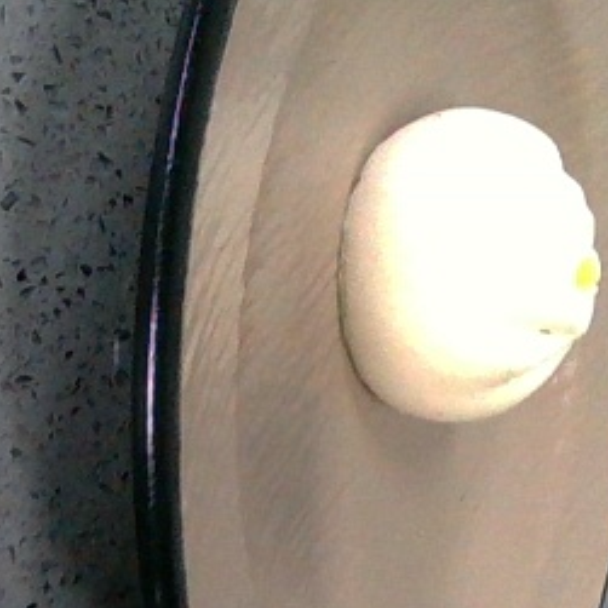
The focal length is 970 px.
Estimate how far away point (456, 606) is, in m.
0.228
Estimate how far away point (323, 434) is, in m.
0.184
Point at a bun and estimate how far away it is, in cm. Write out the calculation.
Position in the image: (466, 262)
Edges: (469, 107), (469, 420)
Apparent size = 420 - 107 = 313 px
True size ≈ 5.5 cm
Depth = focal length * true size / apparent size = 970 * 5.5 / 313 = 17.0 cm
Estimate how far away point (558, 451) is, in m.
0.254
